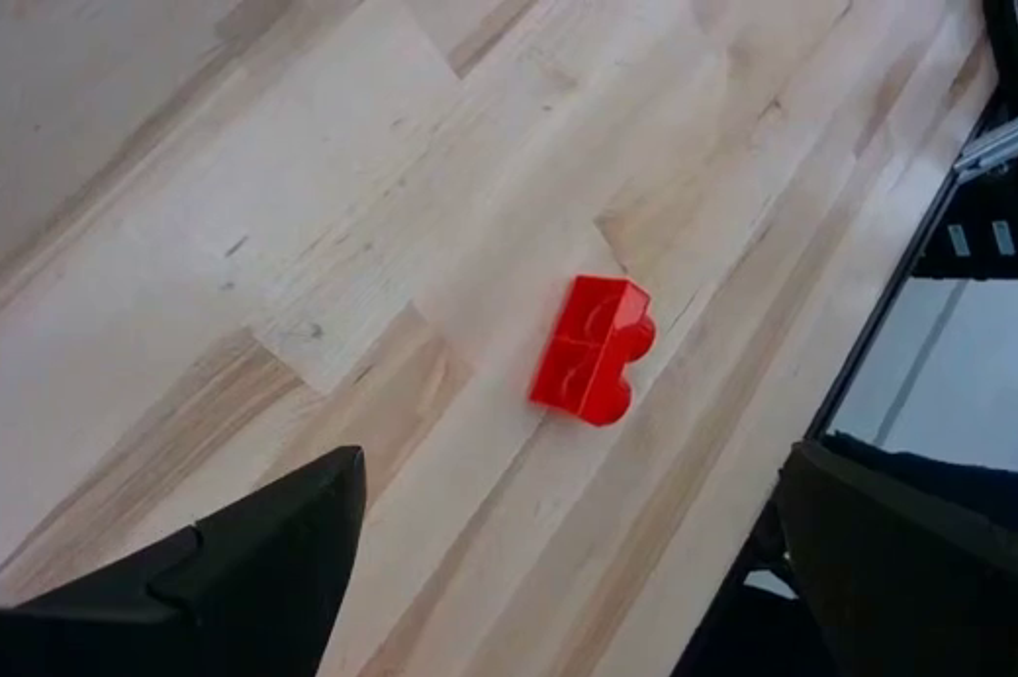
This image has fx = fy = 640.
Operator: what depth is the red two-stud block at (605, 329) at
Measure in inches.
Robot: about 10.8 in
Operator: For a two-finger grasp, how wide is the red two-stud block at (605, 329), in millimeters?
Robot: about 38 mm
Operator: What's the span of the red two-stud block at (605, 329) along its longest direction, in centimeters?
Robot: about 6.1 cm
